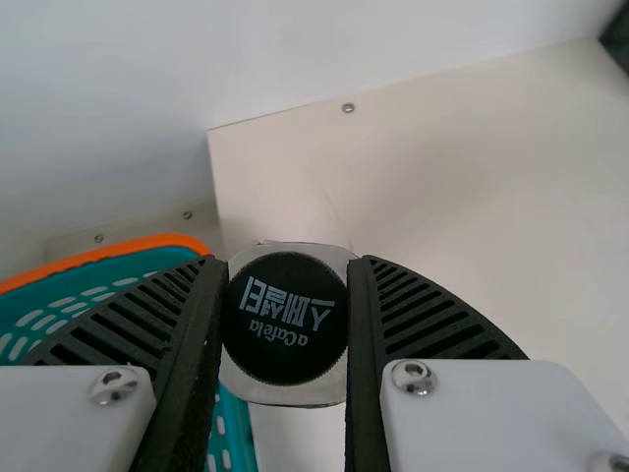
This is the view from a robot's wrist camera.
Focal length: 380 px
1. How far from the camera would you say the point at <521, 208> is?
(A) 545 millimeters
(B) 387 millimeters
(B) 387 millimeters
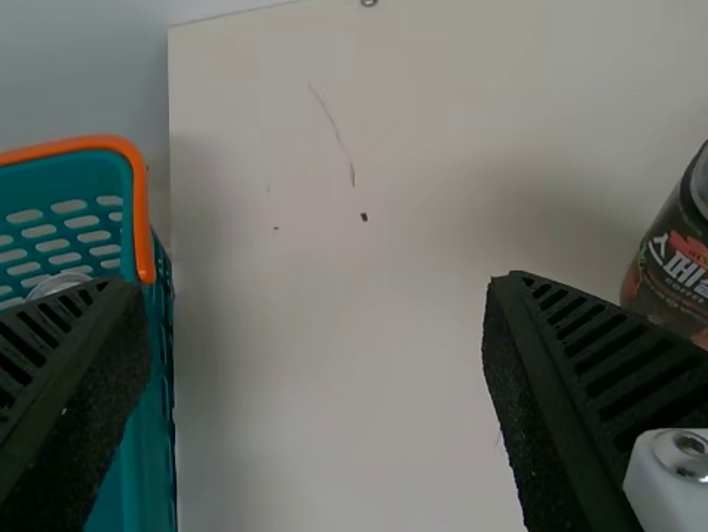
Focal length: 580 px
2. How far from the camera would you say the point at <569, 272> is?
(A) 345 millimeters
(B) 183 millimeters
(A) 345 millimeters
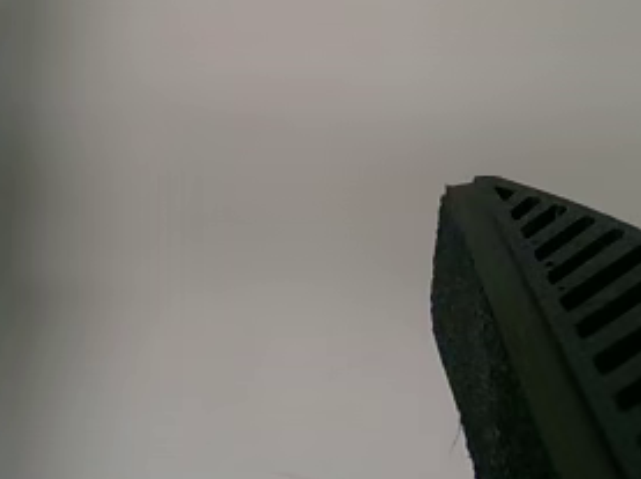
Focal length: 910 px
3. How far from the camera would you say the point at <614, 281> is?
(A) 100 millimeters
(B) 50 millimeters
(A) 100 millimeters
